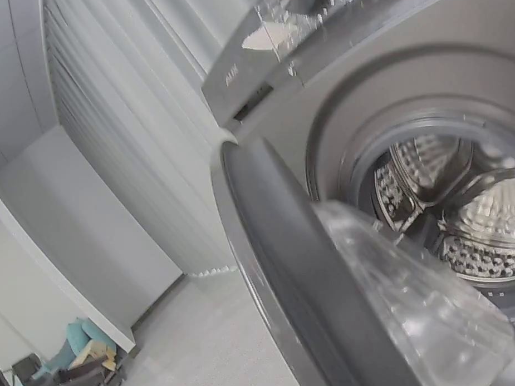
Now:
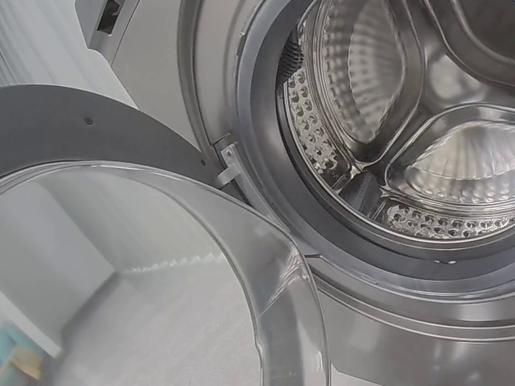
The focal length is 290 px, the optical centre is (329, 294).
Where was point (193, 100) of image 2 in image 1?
[311, 181]
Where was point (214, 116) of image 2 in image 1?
[327, 186]
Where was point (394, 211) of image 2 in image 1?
[449, 244]
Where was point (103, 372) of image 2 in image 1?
[178, 366]
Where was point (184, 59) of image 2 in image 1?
[308, 156]
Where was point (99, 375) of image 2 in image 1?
[175, 368]
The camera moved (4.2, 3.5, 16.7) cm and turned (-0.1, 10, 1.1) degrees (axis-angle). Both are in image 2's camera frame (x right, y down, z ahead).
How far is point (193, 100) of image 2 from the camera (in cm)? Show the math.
Same point in image 1: (311, 181)
Lens distortion: too large to triangulate
Depth ≈ 26.4 cm
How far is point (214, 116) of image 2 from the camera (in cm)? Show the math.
Same point in image 1: (327, 186)
Lens distortion: too large to triangulate
Depth ≈ 27.6 cm
